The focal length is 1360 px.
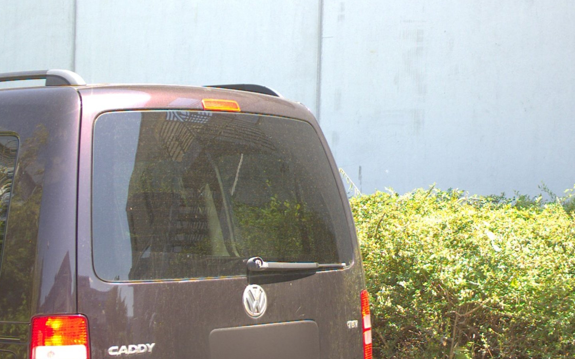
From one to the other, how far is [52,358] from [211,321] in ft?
1.96

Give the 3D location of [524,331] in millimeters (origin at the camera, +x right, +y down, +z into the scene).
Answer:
(1009, 642, 5781)

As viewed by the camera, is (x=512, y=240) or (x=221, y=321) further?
(x=512, y=240)

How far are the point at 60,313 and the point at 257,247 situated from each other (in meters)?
0.82

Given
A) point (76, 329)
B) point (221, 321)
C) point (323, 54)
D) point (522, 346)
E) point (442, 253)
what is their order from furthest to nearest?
point (323, 54)
point (442, 253)
point (522, 346)
point (221, 321)
point (76, 329)

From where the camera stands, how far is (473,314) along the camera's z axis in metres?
5.79

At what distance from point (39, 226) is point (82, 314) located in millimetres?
324

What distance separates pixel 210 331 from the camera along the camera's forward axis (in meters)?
4.54

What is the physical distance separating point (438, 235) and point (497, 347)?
614 millimetres

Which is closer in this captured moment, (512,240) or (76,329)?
(76,329)

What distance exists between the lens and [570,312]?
219 inches

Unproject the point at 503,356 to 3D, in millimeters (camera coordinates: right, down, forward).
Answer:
(910, 740, 5716)

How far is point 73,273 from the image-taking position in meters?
4.25

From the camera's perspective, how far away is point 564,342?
5496 millimetres

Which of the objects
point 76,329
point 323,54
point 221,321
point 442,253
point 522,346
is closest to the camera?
point 76,329

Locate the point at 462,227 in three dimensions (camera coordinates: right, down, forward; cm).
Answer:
(86, 24, 670)

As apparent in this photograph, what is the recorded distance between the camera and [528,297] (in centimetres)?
569

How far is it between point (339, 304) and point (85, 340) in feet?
3.34

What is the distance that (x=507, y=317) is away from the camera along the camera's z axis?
18.9 ft

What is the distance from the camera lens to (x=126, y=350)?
4.31 m

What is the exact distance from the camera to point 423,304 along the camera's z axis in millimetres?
6017

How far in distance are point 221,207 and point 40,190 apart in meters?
1.23

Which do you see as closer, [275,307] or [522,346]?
[275,307]
